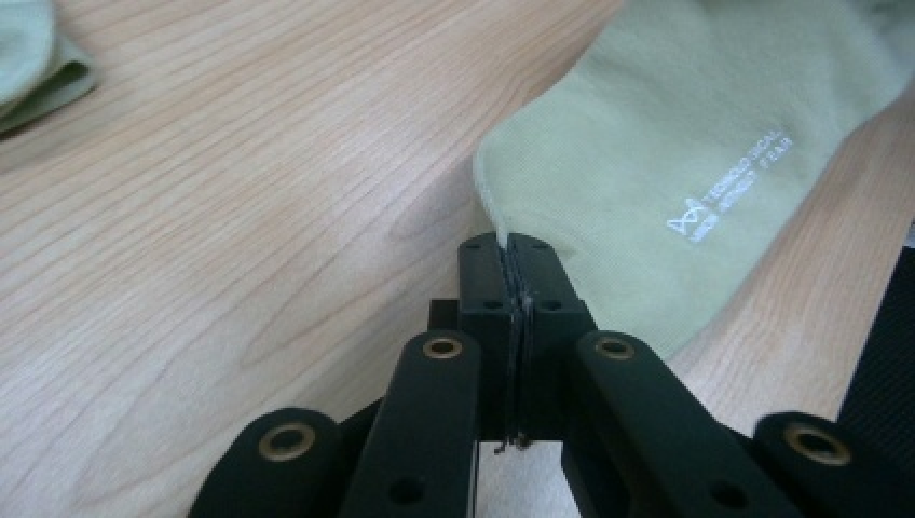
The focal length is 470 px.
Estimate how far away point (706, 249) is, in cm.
13.4
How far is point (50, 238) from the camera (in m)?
0.117
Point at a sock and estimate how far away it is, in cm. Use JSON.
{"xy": [652, 167], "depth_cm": 14.6}
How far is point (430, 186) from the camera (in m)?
0.144
